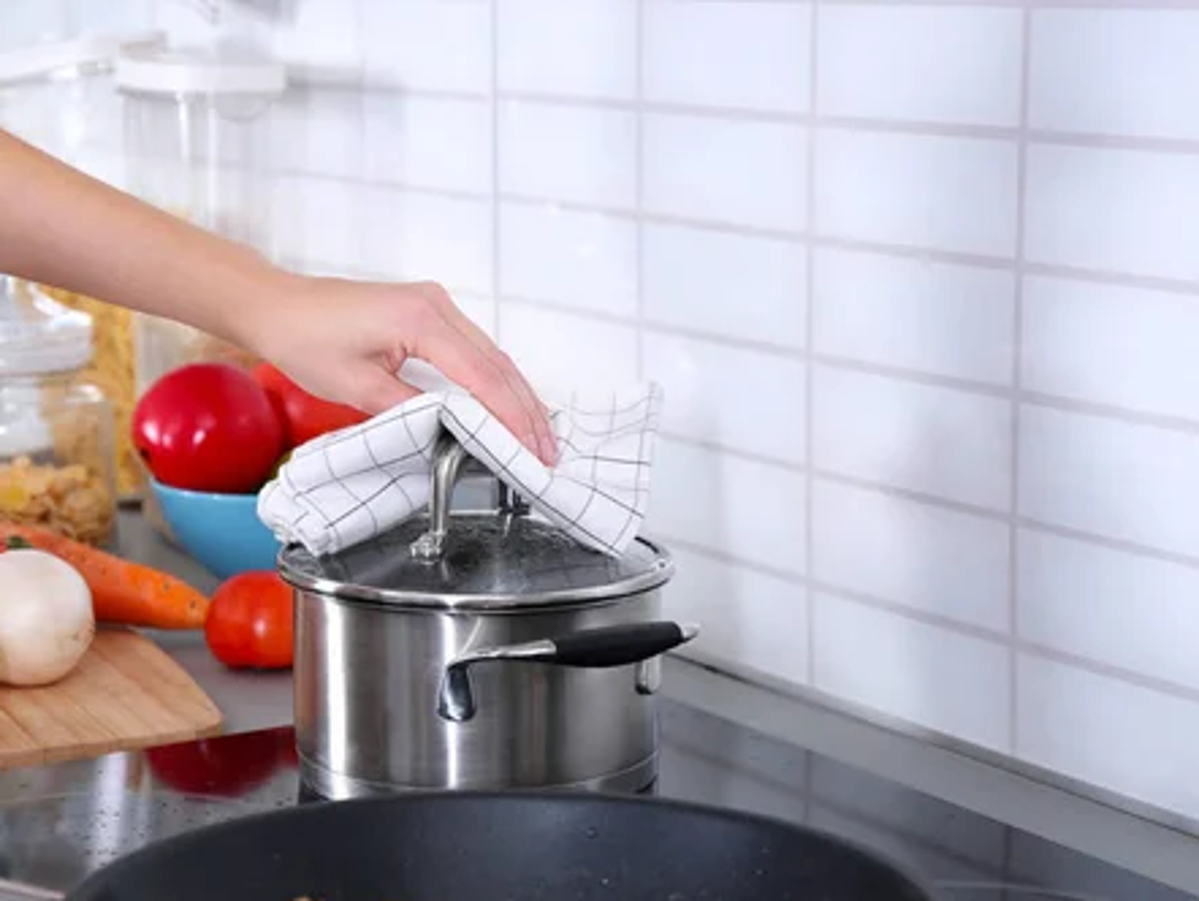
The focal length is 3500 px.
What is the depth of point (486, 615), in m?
1.565
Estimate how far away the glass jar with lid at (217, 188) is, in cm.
235.8
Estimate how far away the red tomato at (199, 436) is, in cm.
204.5
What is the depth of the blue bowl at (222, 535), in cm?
204.2
